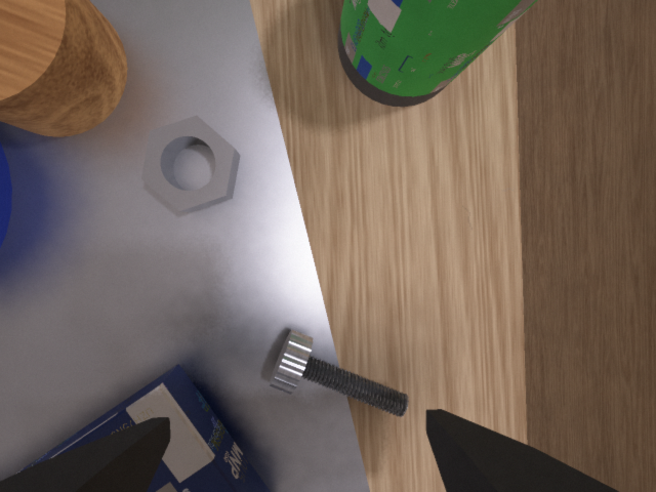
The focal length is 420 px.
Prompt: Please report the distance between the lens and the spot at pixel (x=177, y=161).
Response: 17.7 centimeters

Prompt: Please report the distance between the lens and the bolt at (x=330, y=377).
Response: 17.0 centimeters

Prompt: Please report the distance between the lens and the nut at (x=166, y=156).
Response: 16.6 centimeters

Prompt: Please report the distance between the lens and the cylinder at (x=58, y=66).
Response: 13.2 centimeters

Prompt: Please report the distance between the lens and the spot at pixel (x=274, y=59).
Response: 17.9 centimeters

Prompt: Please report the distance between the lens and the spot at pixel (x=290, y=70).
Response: 18.0 centimeters

